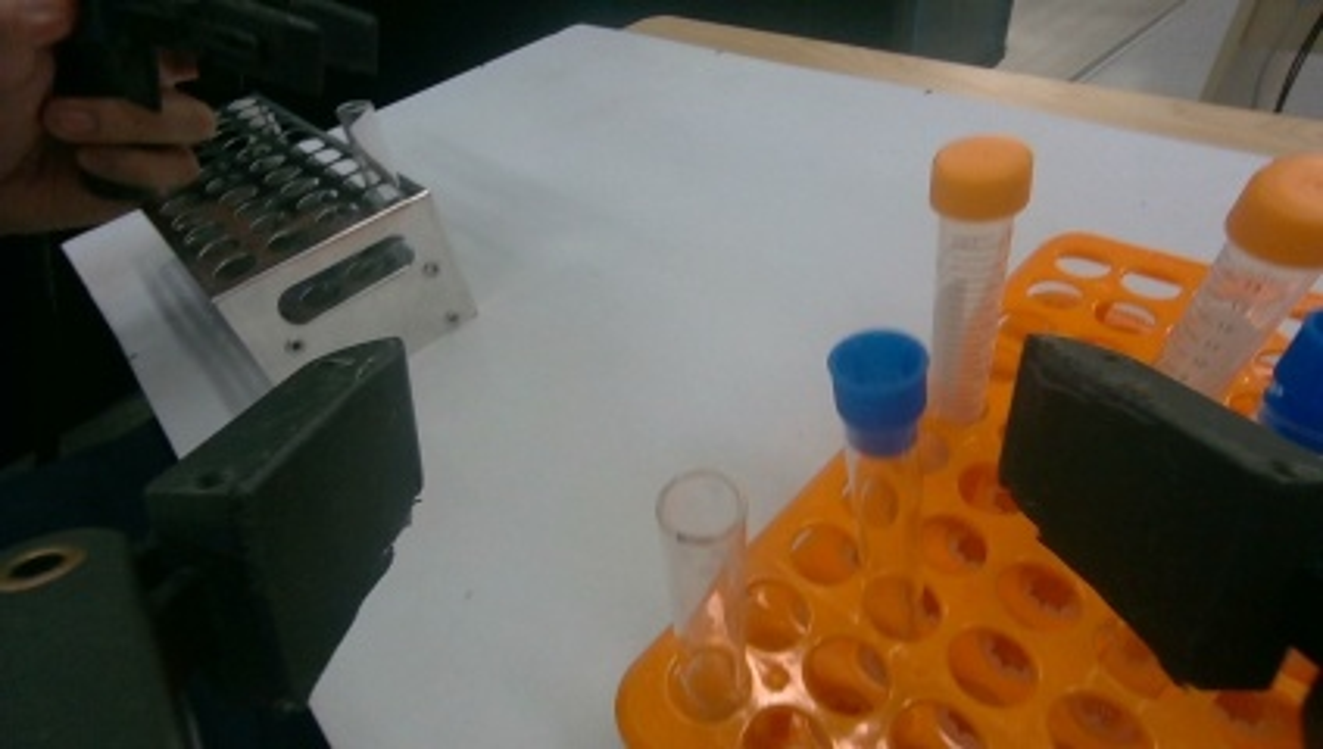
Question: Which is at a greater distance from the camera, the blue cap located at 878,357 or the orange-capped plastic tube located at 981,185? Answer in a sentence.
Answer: Depth comparison of the blue cap located at 878,357 and the orange-capped plastic tube located at 981,185: the farther is the orange-capped plastic tube.

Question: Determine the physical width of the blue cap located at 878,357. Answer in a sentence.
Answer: The blue cap located at 878,357 is approximately 0.6in in width.

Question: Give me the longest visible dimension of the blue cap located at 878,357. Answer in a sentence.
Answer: The longest side of the blue cap located at 878,357 is approximately 0.8in.

